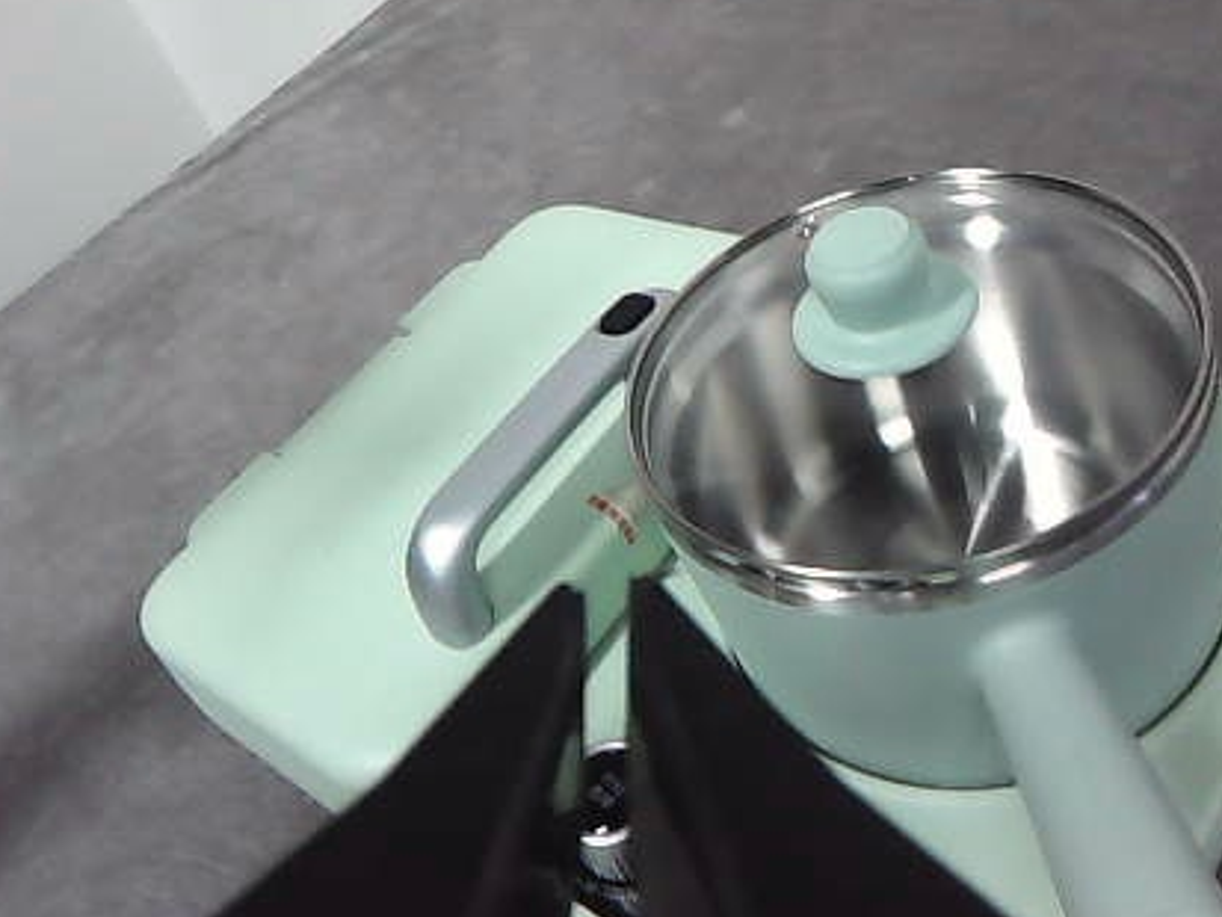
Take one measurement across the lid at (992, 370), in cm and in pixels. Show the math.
Real span ≈ 15.2 cm
Endpoints: (636, 460), (1207, 317)
Span in pixels = √((1207 - 636)² + (460 - 317)²) = 589 px
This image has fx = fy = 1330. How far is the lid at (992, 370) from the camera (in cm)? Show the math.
Depth = focal length · real span / span in pixels = 1330 · 15.2 / 589 = 34.3 cm
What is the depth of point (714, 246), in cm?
53.2
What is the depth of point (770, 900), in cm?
7.2
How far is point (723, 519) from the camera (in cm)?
36.9
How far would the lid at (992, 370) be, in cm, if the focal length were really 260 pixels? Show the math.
Depth = focal length · real span / span in pixels = 260 · 15.2 / 589 = 6.7 cm
